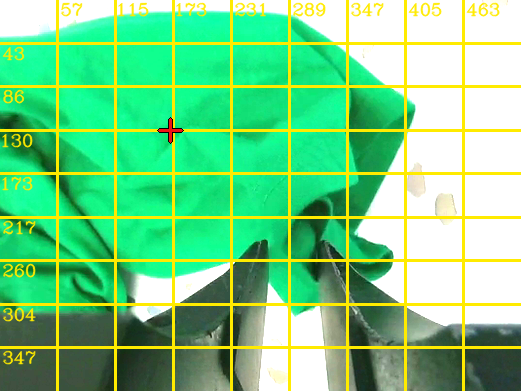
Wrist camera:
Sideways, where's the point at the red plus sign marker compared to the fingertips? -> Left: 7.4 cm
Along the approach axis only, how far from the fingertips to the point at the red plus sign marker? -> 10.1 cm
